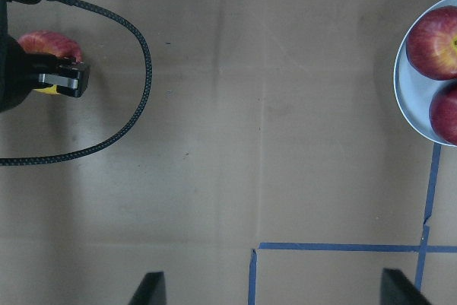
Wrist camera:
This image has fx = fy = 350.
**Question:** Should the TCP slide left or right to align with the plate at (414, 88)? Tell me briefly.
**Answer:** The plate at (414, 88) is positioned to the gripper's right.

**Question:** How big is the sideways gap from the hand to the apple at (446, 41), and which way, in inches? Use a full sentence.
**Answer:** The left/right displacement of the apple at (446, 41) relative to the tool tip is 7.8 inches right.

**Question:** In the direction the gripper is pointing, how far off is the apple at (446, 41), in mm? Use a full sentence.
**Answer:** Counting only the direction the gripper points, the apple at (446, 41) is ahead of the jaw tips by 221 millimeters.

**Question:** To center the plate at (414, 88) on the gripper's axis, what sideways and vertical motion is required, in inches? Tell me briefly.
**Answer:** Move 7.8 inches right and 4.3 inches up.

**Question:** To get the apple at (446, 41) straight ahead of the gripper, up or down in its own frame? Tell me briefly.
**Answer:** It's up.

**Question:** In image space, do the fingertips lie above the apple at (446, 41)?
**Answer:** No.

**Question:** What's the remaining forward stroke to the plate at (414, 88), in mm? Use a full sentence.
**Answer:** The gripper's remaining advance to be level with the plate at (414, 88) is 288 millimeters.

